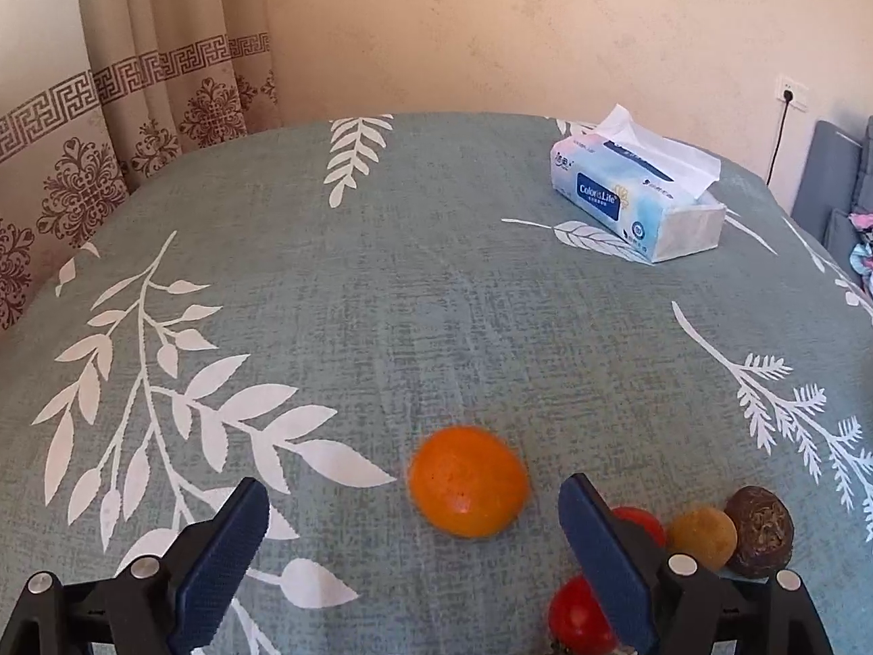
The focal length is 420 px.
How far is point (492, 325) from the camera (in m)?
0.21
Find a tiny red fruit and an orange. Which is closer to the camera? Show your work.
Tiny red fruit: pixel (580, 626), depth ≈ 9.9 cm
Orange: pixel (468, 483), depth ≈ 12.8 cm
Compare the depths: 9.9 < 12.8
Closer to the camera: tiny red fruit
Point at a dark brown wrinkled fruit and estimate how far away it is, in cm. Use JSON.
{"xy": [753, 514], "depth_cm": 11.5}
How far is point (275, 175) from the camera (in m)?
0.34
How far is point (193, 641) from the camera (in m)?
0.06
